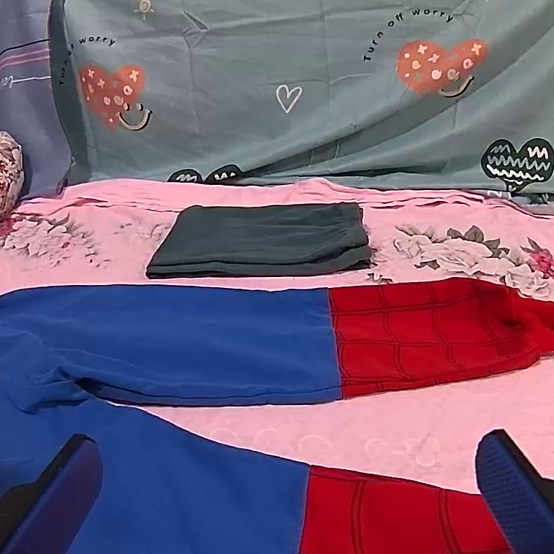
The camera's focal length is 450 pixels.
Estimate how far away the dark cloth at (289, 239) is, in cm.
57.3
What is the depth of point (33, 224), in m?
0.720
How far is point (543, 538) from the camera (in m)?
0.070
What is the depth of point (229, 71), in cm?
70.0
